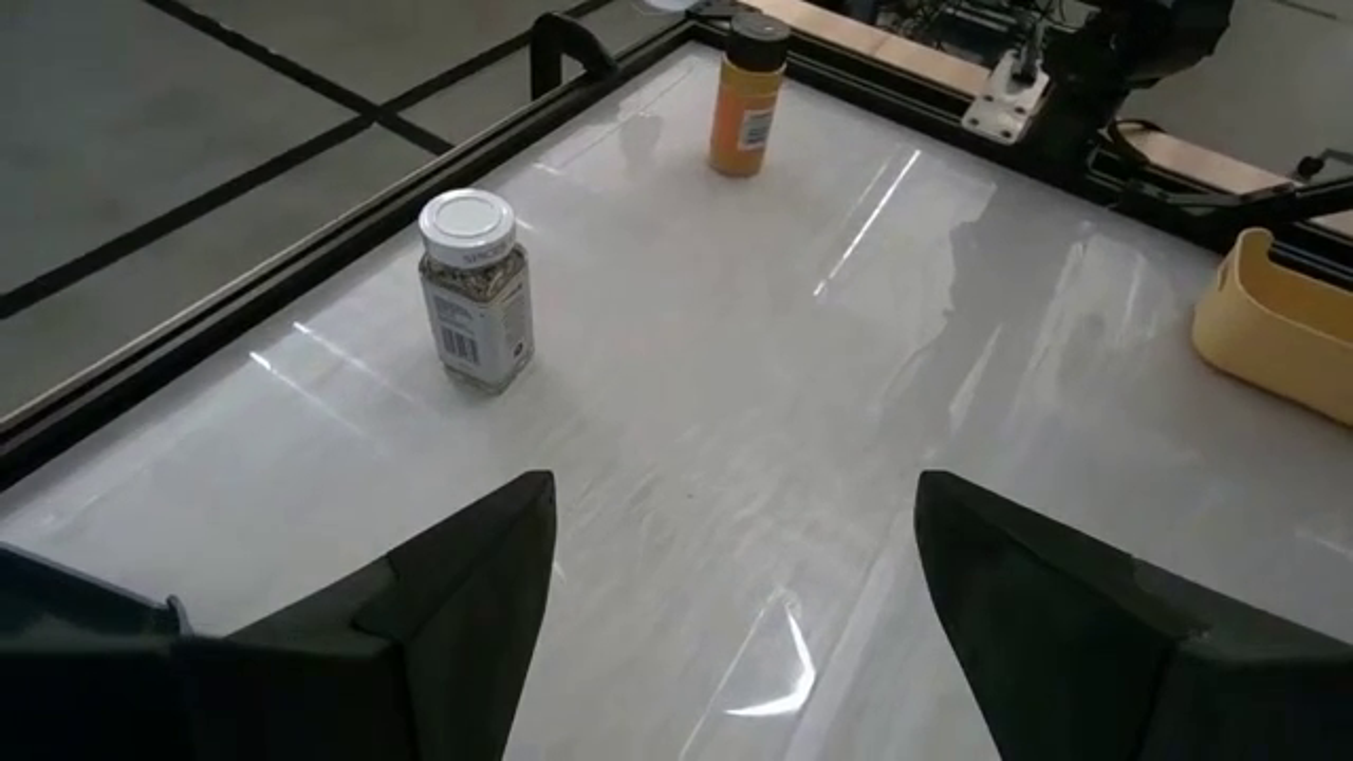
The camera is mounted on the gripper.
Q: To shift the view from the white-lidded spice jar at 472,265 toward the orange jar at 757,34, should the camera pan left or right?
[A] left
[B] right
A: B
Q: If a spotlight sweeping sideways lit the white-lidded spice jar at 472,265 first and then the orange jar at 757,34, which way was it moving, left or right?
[A] right
[B] left
A: A
Q: Of the orange jar at 757,34 and the white-lidded spice jar at 472,265, is the orange jar at 757,34 the one that isn't nearer the camera?
[A] no
[B] yes
A: B
Q: Suppose the yellow tray at 1256,349 gets flicked horizontally so it leaves the picture as soon as possible. Does it go left or right?
[A] left
[B] right
A: B
Q: Using a heat-style depth colormap where near is light and far is dark, would the white-lidded spice jar at 472,265 or the orange jar at 757,34 be the lighter patch? Choose the white-lidded spice jar at 472,265 or the orange jar at 757,34.
[A] the white-lidded spice jar
[B] the orange jar
A: A
Q: Would the yellow tray at 1256,349 sit on the left once the photo is rotated through 180 degrees?
[A] yes
[B] no
A: A
